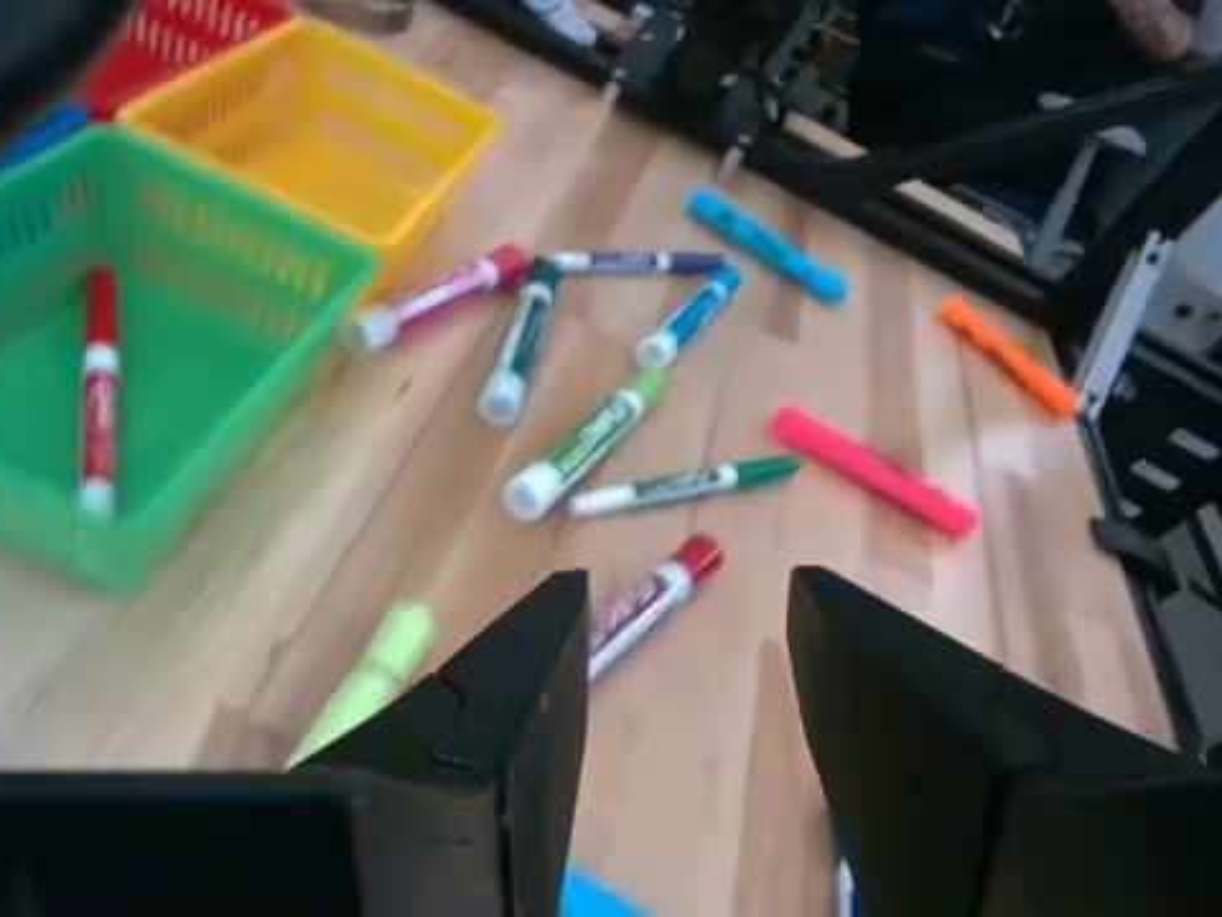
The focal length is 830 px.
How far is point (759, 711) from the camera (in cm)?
31.7
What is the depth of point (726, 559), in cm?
36.4
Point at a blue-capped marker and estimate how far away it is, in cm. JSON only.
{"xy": [709, 207], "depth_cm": 56.1}
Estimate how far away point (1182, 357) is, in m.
0.721
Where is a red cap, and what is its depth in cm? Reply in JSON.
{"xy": [698, 556], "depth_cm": 33.8}
